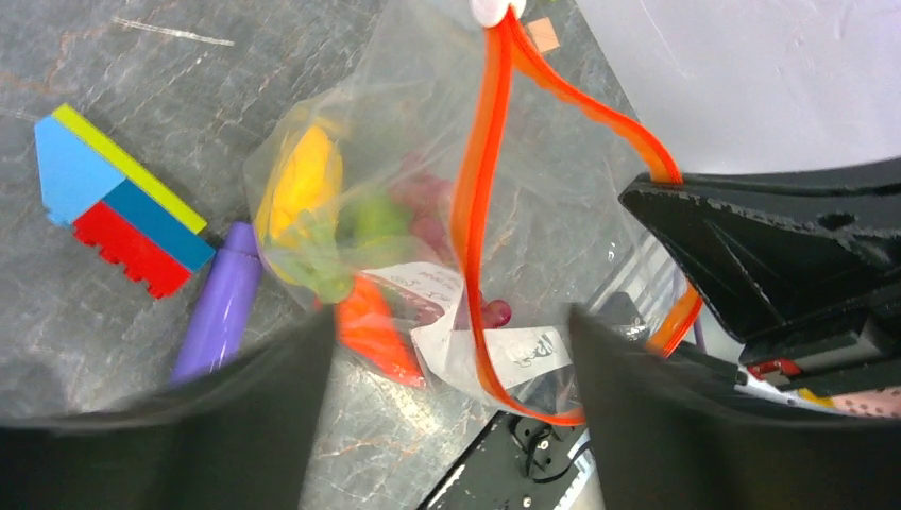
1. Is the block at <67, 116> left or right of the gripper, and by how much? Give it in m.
left 0.214m
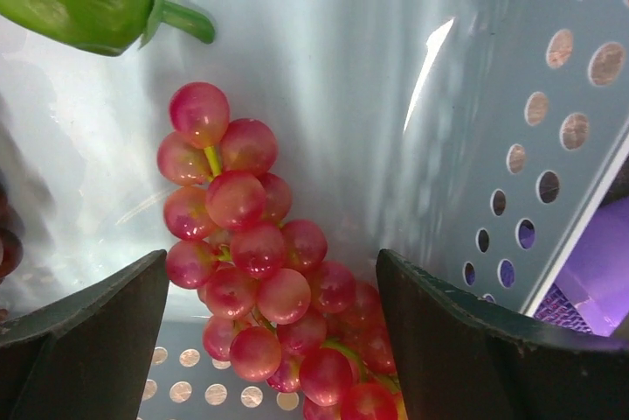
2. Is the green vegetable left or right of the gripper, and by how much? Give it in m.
left 0.041m
